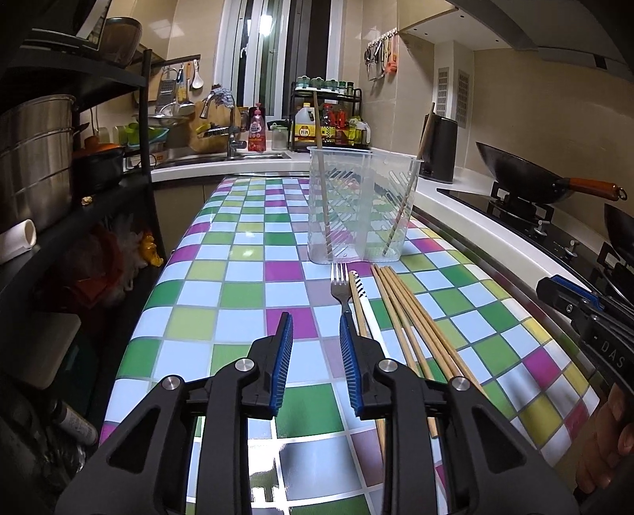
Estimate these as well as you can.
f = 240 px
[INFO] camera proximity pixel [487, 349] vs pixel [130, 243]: pixel [487, 349]
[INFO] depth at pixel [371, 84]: 106 cm
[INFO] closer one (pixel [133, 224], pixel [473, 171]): pixel [133, 224]
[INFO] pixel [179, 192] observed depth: 80 cm
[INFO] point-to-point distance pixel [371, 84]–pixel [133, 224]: 135 cm
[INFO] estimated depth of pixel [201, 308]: 23 cm
